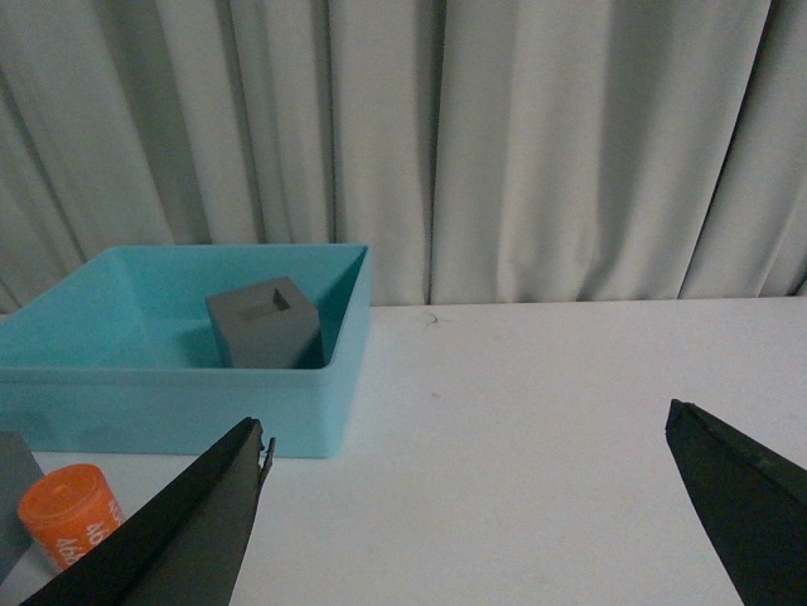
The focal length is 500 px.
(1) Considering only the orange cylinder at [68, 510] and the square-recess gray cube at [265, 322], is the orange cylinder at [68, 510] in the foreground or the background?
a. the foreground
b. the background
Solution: a
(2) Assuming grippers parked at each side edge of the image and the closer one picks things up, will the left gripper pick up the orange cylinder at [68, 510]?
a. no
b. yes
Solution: b
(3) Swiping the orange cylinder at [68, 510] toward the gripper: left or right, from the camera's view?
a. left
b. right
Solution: b
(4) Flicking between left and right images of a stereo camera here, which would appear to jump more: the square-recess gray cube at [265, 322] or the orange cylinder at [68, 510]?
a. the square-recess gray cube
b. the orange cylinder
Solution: b
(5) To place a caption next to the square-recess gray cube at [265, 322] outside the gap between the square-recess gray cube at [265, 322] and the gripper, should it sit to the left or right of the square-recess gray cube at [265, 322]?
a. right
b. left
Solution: b
